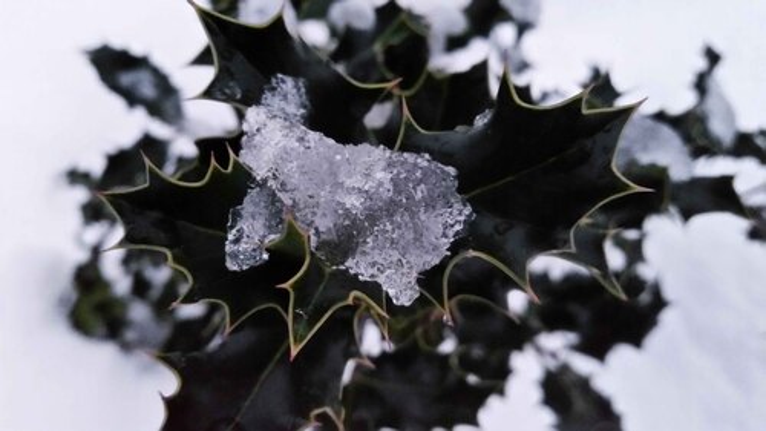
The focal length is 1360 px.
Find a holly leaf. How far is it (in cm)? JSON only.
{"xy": [530, 174], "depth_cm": 24.3}
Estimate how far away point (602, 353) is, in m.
0.326
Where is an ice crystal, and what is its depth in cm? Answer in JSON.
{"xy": [343, 197], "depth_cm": 24.1}
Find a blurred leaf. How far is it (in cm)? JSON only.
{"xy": [138, 83], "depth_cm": 32.9}
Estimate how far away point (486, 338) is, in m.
0.324
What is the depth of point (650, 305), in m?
0.325
